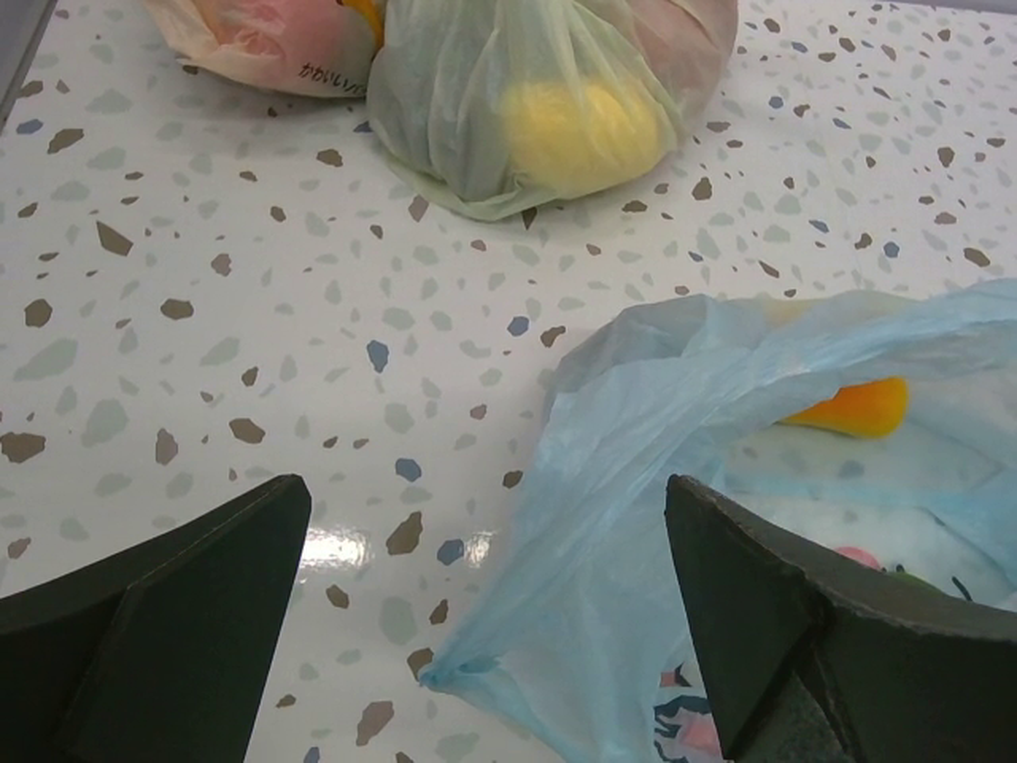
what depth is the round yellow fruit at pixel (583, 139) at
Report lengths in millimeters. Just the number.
356
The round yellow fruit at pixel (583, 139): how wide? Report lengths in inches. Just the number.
2.5
